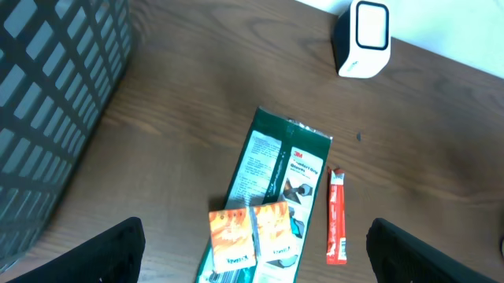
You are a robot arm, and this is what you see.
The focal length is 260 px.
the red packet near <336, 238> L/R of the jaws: right
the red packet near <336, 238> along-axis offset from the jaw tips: 0.22 m
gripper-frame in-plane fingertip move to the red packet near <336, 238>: right: 0.13 m and down: 0.24 m
